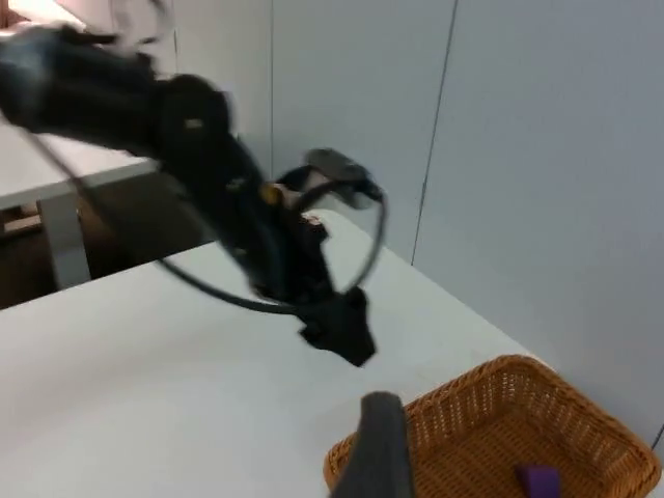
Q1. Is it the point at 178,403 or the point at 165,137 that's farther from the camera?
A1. It's the point at 178,403.

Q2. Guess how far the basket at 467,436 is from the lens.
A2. 28.0 inches, roughly.

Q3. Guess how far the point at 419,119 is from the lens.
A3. Looks like 35.7 inches.

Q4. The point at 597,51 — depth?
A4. The point at 597,51 sits about 26.4 inches away.

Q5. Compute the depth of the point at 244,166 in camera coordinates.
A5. The depth is 16.8 inches.

